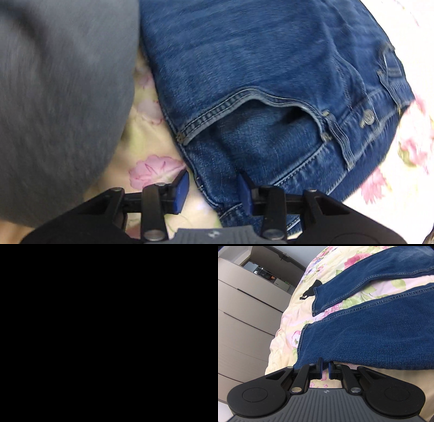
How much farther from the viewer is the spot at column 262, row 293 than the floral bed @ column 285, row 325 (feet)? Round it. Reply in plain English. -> Taking the floral bed @ column 285, row 325 as the reference, the spot at column 262, row 293 is farther away by 3 feet.
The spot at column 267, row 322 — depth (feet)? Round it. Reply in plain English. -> In this image, the depth of the spot at column 267, row 322 is roughly 5 feet.
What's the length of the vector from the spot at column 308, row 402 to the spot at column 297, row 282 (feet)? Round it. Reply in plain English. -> From the spot at column 308, row 402 to the spot at column 297, row 282 it is 10 feet.
